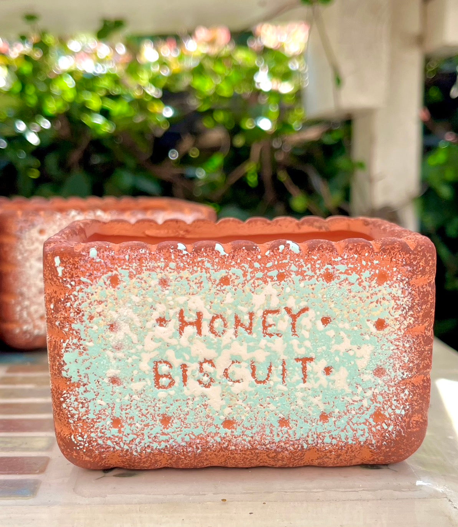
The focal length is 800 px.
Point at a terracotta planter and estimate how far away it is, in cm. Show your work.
Position in the image: (239, 341)
Endpoints: (49, 343), (432, 341)
Size in the image = √((432 - 49)² + (343 - 341)²) = 383 px
Actual size ≈ 15.0 cm
Depth = focal length · actual size / size in the image = 800 · 15.0 / 383 = 31.3 cm
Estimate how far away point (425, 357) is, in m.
0.32
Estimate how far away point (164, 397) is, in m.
0.31
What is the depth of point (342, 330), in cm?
31.2
